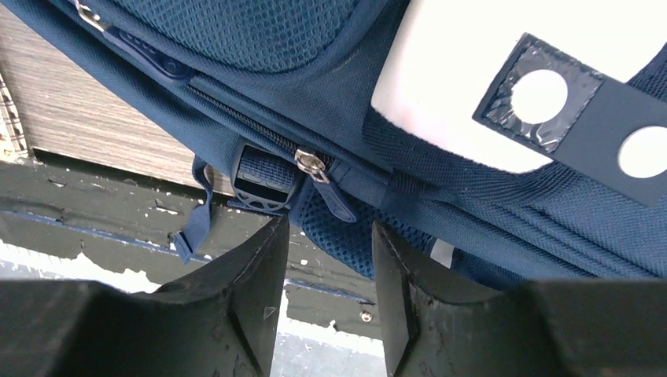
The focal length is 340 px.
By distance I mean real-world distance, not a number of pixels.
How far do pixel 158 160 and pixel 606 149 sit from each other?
0.265 m

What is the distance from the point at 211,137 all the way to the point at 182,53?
52 millimetres

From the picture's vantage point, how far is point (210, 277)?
0.269ft

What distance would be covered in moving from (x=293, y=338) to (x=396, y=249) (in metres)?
0.258

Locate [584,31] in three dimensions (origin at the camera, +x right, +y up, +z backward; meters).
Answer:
(0.062, 0.040, -0.084)

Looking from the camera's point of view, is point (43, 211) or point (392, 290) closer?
point (392, 290)

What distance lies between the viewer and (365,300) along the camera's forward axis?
11.22 inches

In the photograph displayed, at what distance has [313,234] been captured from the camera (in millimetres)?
165

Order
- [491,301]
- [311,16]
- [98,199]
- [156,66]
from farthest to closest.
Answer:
[98,199], [156,66], [311,16], [491,301]

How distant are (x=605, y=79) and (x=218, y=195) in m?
0.242

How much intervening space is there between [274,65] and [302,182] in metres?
0.068

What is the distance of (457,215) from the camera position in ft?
0.425

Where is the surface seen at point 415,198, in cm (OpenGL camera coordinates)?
(3.0, -0.3, -12.7)

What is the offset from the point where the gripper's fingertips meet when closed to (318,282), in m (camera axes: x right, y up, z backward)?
(-0.011, -0.061, -0.136)

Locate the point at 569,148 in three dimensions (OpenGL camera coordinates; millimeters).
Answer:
(66, 12, -95)

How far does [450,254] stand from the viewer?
0.166 m

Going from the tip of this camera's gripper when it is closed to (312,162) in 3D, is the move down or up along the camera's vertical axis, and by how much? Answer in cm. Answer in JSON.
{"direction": "up", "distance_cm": 2.8}

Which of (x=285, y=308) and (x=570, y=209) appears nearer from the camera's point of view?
(x=570, y=209)

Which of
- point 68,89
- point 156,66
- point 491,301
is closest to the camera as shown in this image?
point 491,301

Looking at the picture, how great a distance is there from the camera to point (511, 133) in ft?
0.314

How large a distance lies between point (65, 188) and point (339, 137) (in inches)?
11.03

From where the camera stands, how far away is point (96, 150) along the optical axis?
0.855ft

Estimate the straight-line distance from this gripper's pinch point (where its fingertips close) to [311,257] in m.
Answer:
0.132

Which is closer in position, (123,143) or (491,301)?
(491,301)

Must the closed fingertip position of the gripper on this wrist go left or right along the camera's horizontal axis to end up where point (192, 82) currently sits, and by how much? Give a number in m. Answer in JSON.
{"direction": "left", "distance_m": 0.049}

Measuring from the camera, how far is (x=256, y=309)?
0.095 metres

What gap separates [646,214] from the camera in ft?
0.326
